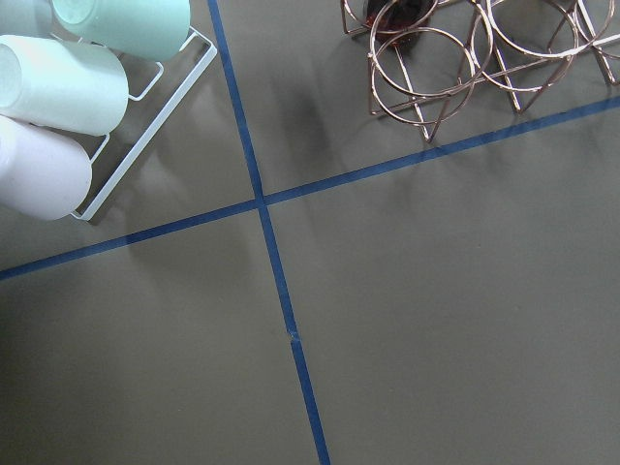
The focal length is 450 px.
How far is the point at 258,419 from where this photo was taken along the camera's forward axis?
0.429 m

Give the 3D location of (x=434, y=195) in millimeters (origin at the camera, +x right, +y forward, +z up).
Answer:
(117, 427, 38)

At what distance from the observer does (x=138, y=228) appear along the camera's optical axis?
465mm

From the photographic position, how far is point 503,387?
40.2 cm

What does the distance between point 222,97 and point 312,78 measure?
95mm

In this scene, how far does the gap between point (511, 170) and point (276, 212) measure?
0.226 meters

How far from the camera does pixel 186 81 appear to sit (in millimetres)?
464

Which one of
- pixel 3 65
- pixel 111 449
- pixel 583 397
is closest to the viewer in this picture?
pixel 3 65

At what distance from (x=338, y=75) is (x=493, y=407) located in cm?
34.6

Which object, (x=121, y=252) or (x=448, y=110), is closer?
(x=448, y=110)

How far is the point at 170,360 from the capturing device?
1.464 feet

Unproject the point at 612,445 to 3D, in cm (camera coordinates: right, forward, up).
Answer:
(26.0, 38.5, -18.1)

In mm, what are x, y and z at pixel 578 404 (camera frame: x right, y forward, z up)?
(234, 392, -148)

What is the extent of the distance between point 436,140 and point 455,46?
9.5 centimetres

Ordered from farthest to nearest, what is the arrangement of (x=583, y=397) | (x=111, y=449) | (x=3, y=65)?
(x=111, y=449), (x=583, y=397), (x=3, y=65)

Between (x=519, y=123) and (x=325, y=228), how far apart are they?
0.208 metres

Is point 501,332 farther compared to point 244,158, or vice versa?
point 244,158

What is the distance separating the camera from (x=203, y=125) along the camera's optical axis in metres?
0.466

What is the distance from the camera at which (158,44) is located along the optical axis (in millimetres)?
369

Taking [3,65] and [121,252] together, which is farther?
[121,252]

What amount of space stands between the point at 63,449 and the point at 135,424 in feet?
0.267

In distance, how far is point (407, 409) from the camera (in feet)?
1.349

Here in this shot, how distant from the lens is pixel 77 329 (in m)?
0.463
